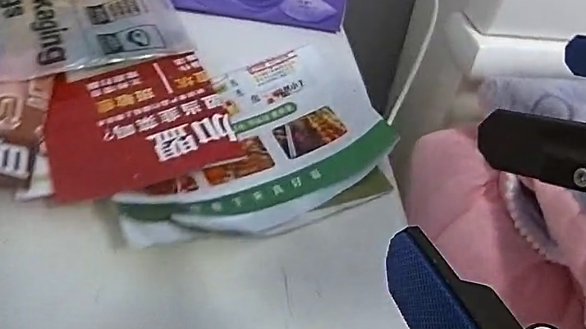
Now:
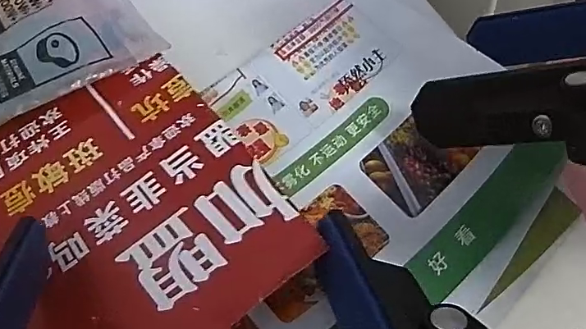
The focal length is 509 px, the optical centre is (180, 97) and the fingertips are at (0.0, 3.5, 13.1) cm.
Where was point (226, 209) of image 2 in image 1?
[205, 129]
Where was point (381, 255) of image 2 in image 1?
[267, 171]
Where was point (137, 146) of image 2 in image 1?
[172, 96]
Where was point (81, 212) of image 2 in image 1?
[136, 116]
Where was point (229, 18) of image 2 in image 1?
[233, 47]
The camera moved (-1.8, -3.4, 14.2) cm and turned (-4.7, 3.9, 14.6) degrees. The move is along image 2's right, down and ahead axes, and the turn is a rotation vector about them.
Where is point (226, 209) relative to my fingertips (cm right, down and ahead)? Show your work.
Match in image 1: (205, 129)
Lens distortion: small
Corrected for the turn = (205, 129) rotated by (4.7, -3.9, -14.6) degrees = (173, 85)
Parallax in y = 85 - 209 = -124 px
Pixels from centre = 85 - 97 = -12 px
Depth = (focal length * move down - pixels from centre * move ahead) / parallax = (509 * (-3.4) - (-12) * 14.2) / (-124) = (-1730.6 - (-170.4)) / (-124) = -1560.2 / (-124) = 12.6 cm
Right of the camera = (x - centre x) * depth / focal length = (226 - 180) * 12.6 / 509 = 1.1 cm
Down from the camera = (y - centre y) * depth / focal length = (209 - 97) * 12.6 / 509 = 2.8 cm
Offset = (right, down, depth) - fingertips = (1.1, 2.8, 12.6) - (0.0, 3.5, 13.1) = (1.1, -0.7, -0.5) cm
Between the fingers? yes
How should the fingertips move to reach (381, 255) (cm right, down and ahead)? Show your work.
Match in image 1: (267, 171)
Lens distortion: too large to triangulate
Depth ~ 11.8 cm
Right of the camera ~ 5.1 cm
Down from the camera ~ 4.0 cm
Offset = (right, down, depth) - fingertips = (5.1, 4.0, 11.8) - (0.0, 3.5, 13.1) = (5.1, 0.5, -1.3) cm
Between the fingers? no
